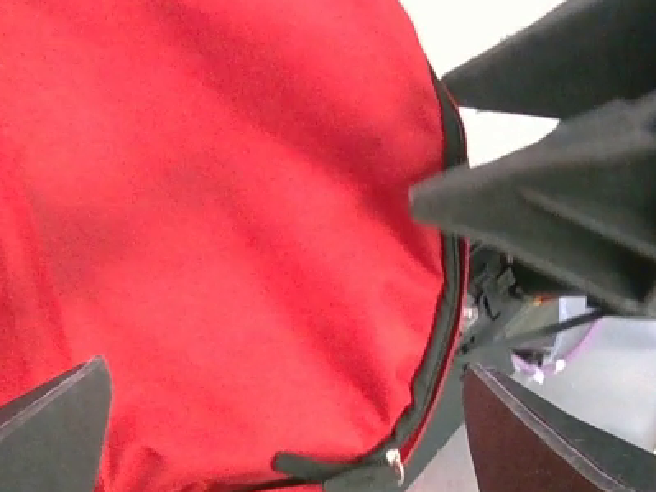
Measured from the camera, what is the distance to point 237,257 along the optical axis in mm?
287

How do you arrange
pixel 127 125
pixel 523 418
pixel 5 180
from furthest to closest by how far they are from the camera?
pixel 127 125 > pixel 5 180 > pixel 523 418

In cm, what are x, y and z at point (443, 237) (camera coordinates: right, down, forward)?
(5.2, -0.3, 29.6)

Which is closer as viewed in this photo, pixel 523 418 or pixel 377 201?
pixel 523 418

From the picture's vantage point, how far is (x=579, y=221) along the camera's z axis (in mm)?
194

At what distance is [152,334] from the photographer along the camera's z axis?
275 millimetres

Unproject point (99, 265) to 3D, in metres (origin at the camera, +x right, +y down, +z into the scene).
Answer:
(-0.095, 0.008, 0.266)

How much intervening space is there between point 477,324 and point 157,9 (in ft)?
1.068

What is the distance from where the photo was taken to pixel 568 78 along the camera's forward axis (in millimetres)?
247

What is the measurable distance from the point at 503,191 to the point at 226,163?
128 mm

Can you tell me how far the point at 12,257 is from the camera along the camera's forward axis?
227mm

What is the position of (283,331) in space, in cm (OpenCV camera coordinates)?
(-2.0, 3.9, 29.3)

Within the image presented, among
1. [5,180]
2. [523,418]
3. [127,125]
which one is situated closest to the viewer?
[523,418]

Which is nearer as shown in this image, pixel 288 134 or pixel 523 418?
pixel 523 418

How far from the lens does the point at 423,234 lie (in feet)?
0.975

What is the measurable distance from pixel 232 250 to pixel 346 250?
0.168ft

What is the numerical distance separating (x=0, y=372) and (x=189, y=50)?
144 mm

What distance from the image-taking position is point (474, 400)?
0.141 metres

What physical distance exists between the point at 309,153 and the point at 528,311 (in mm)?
315

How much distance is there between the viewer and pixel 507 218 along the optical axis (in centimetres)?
20.9

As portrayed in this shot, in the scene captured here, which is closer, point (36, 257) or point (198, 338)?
point (36, 257)

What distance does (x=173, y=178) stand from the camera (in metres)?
0.276

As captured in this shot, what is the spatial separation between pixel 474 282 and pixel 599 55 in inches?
10.34
